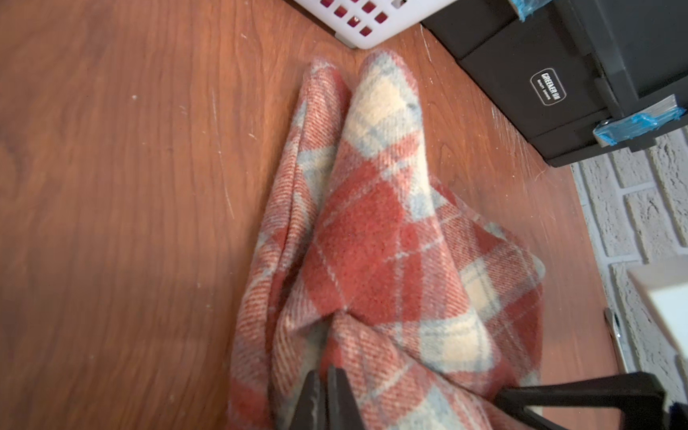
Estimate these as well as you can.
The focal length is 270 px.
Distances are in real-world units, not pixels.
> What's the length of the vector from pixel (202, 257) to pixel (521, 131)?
44.9cm
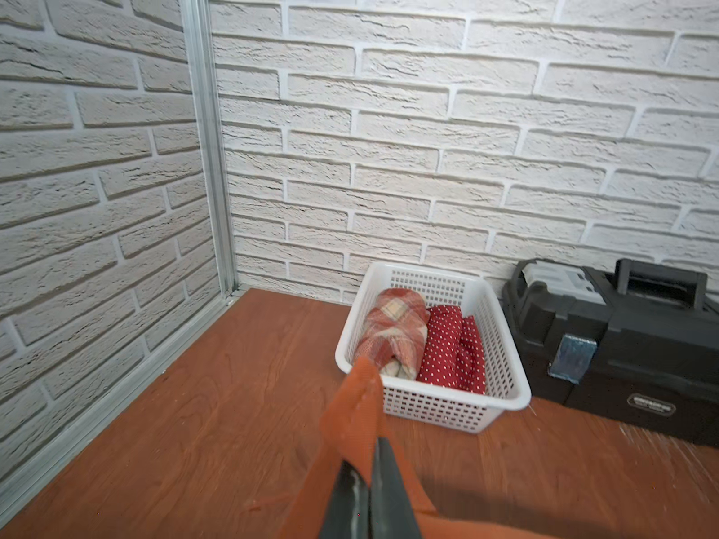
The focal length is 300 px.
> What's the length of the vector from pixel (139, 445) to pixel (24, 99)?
40.8cm
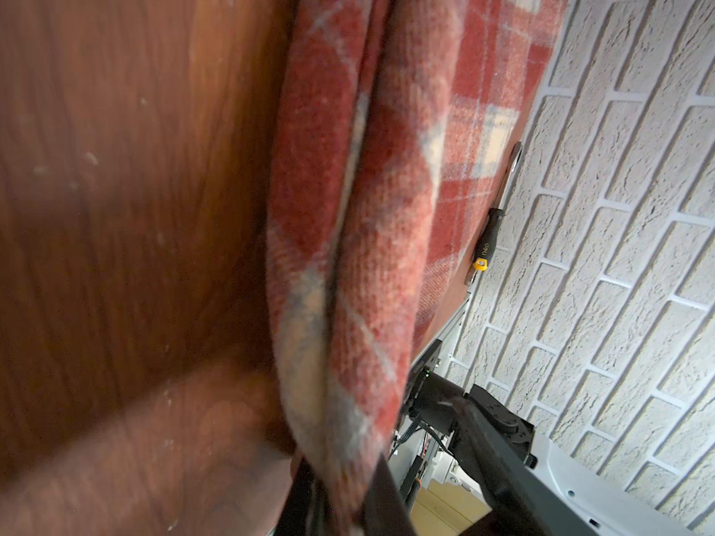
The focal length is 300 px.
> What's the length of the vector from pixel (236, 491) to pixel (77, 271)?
13.2cm
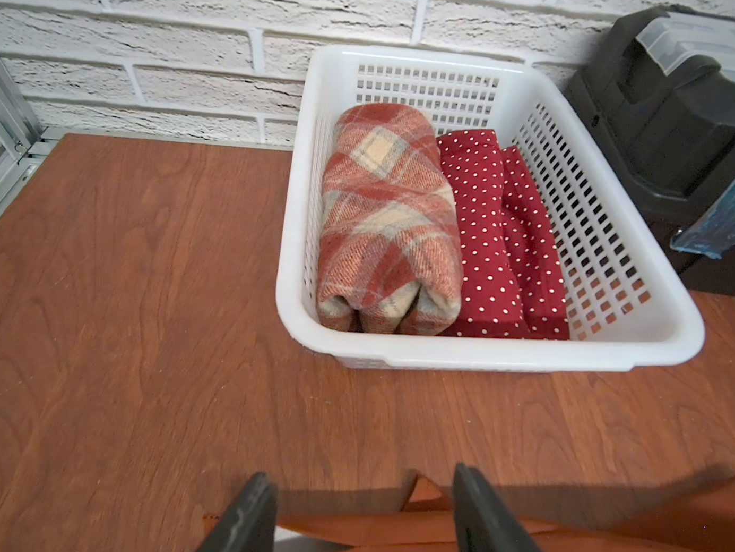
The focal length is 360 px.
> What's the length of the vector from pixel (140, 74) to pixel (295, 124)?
17.9cm
